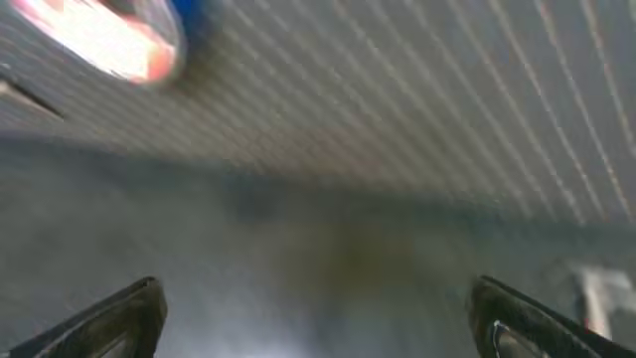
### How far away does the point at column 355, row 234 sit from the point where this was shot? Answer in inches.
Approximately 13.9 inches

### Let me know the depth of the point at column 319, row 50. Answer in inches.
Approximately 8.6 inches

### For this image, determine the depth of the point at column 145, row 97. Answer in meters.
Approximately 0.291 meters

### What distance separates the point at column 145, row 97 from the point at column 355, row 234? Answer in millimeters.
Approximately 243 millimeters

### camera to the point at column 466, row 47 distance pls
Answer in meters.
Approximately 0.195 meters

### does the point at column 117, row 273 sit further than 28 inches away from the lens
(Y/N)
N

